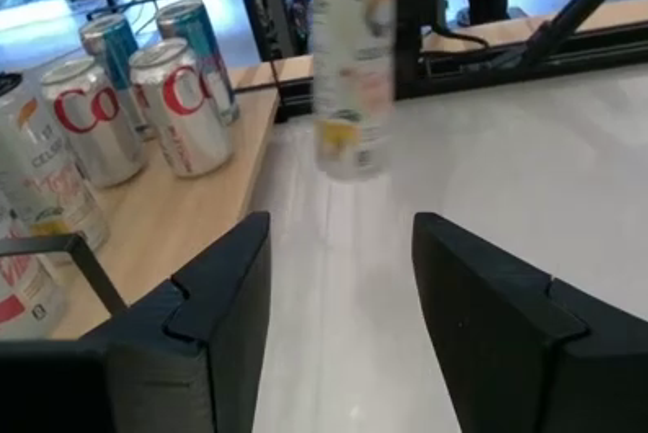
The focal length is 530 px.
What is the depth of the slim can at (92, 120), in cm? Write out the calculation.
True size: about 12.4 cm
Edges: (64, 63), (123, 180)
Size in pixels = sqrt((123 - 64)^2 + (180 - 63)^2) = 131 px
Distance = focal length * true size / size in pixels = 530 * 12.4 / 131 = 50.2 cm
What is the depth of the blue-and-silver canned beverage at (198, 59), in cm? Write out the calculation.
True size: about 13.3 cm
Edges: (175, 4), (226, 123)
Size in pixels = sqrt((226 - 175)^2 + (123 - 4)^2) = 129 px
Distance = focal length * true size / size in pixels = 530 * 13.3 / 129 = 54.6 cm
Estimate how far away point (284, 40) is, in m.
2.188
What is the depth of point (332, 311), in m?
0.399
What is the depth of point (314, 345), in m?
0.378
